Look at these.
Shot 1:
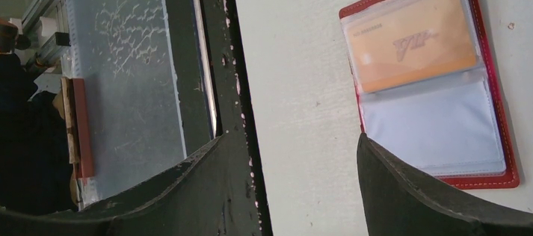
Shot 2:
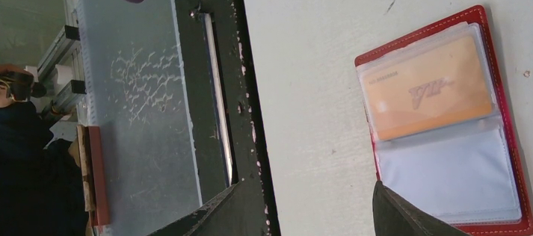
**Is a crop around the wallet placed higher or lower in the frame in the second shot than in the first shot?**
lower

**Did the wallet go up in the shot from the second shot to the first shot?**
yes

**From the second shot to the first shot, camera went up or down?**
down

